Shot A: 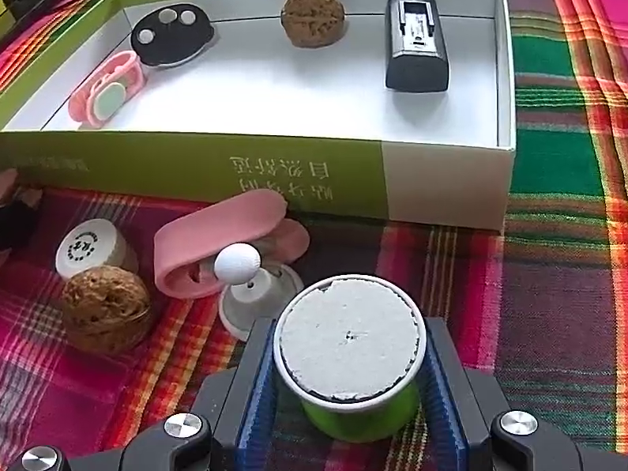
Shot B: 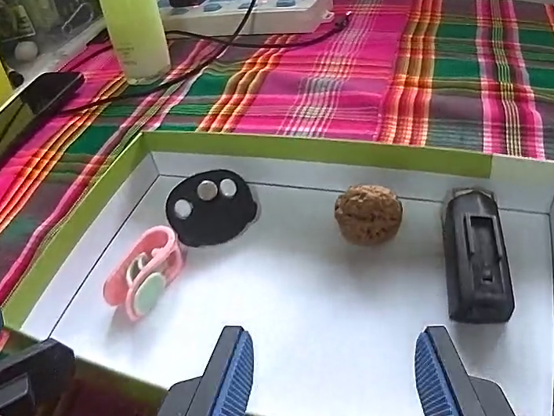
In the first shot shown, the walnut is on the left.
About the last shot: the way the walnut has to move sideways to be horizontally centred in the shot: left.
